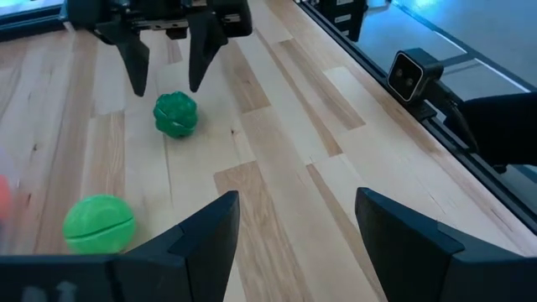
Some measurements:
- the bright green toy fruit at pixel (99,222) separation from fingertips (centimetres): 17.6
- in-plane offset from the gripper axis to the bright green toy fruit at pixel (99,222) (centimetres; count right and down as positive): -14.3, 6.5
